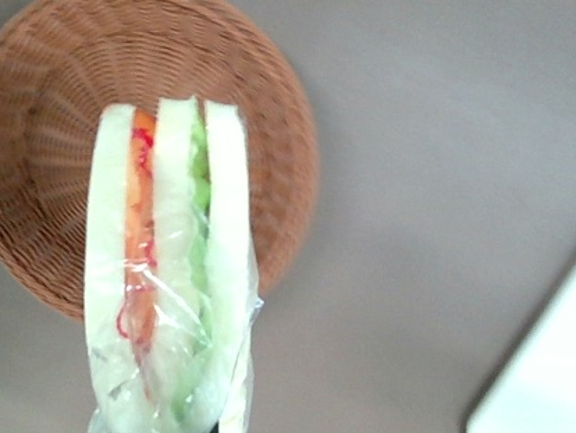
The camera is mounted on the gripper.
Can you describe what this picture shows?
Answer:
A sandwich in clear plastic wrap is held over a round brown woven basket, with a white object partly visible at the lower right.
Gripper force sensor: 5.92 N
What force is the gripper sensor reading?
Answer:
The gripper force sensor reads 5.92 N.
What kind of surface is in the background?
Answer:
A plain grey surface
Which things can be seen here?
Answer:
A wrapped sandwich, a round woven basket and part of a white object are in view.
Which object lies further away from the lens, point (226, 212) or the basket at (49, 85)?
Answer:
Looks like the basket at (49, 85).
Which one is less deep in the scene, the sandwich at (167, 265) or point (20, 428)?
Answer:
Pretty sure it's the sandwich at (167, 265).
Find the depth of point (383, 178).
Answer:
Maybe 499 mm.
